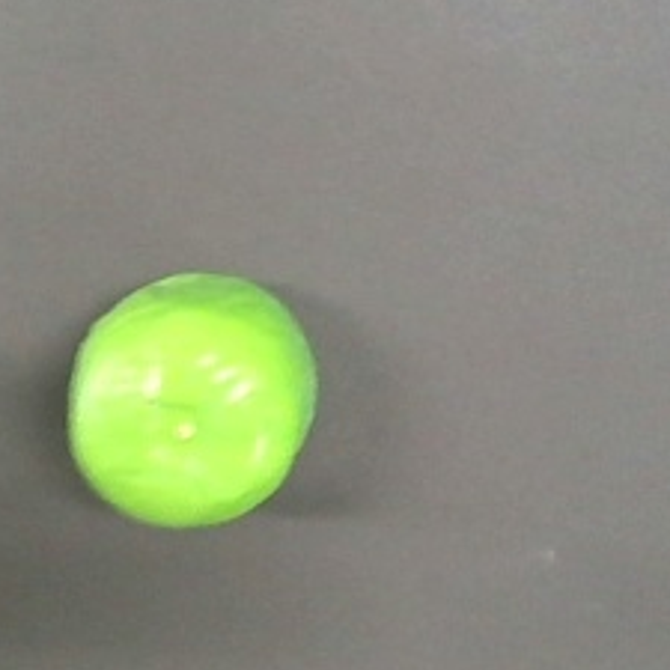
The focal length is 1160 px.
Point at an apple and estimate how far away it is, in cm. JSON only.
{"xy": [192, 397], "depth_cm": 32.2}
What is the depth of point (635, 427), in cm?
39.3
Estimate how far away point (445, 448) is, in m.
0.395
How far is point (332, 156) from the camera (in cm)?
37.7
